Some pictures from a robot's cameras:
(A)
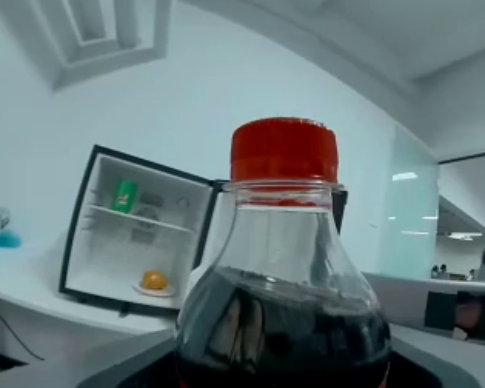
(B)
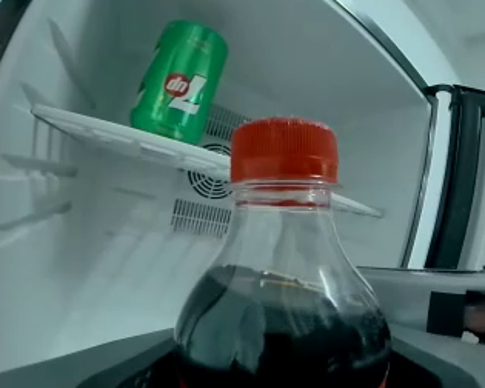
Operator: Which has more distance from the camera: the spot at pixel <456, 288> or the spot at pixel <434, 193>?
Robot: The spot at pixel <434, 193>.
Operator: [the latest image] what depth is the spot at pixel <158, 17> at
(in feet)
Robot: 0.7 feet.
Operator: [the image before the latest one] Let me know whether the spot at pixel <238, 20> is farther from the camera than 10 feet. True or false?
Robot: False.
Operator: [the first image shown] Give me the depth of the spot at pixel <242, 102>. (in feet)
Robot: 4.6 feet.
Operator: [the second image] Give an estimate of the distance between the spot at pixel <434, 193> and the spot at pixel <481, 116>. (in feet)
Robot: 0.4 feet.
